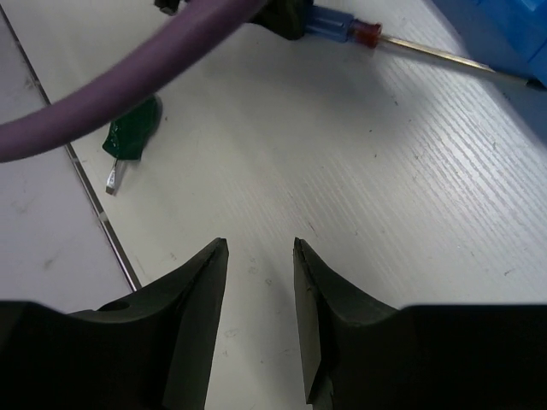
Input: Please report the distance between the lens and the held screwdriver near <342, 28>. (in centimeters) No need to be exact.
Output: About 21 cm from the camera.
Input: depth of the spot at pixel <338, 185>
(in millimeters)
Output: Estimated at 224 mm.
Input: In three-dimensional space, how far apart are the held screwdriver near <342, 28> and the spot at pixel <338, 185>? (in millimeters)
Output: That's roughly 100 mm.
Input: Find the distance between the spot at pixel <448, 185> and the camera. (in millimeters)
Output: The spot at pixel <448, 185> sits about 201 mm away.
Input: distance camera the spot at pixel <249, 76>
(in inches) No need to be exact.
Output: Somewhere near 10 in.
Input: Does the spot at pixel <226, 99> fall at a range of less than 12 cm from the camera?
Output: Nope.
